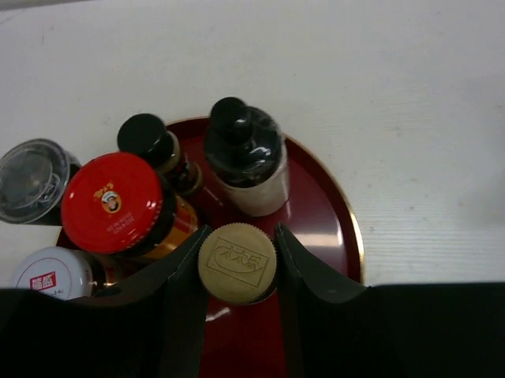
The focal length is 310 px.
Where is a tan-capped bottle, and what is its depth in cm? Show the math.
Position in the image: (237, 267)
Endpoints: (237, 223), (237, 304)
Size in pixels = 304 - 223 = 81 px
Actual size ≈ 2.7 cm
Distance from the camera = focal length · actual size / size in pixels = 310 · 2.7 / 81 = 10.3 cm
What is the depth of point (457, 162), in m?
0.307
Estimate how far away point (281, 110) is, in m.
0.354
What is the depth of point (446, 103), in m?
0.328
